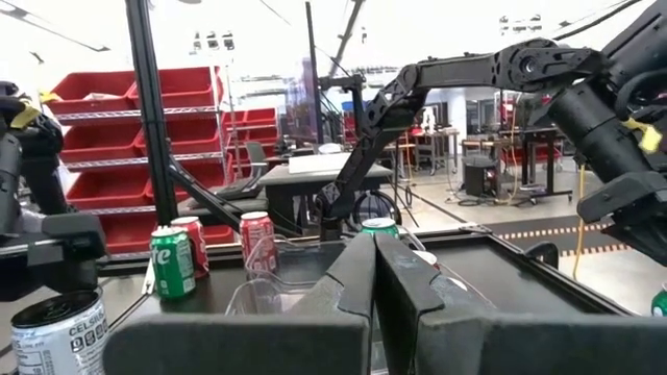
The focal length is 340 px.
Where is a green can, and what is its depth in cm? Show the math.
Location: (170, 241)
Endpoints: (167, 227), (177, 297)
Span in pixels = sqrt((177 - 167)^2 + (297 - 227)^2) = 71 px
Physical span: about 13.1 cm
Depth = focal length * physical span / span in pixels = 340 * 13.1 / 71 = 62.7 cm
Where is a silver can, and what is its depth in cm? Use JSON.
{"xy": [58, 327], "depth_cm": 24.7}
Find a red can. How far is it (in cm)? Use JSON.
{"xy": [189, 222], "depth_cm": 69.2}
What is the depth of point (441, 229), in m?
0.89
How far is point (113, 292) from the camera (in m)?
0.68
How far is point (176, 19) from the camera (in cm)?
393.7
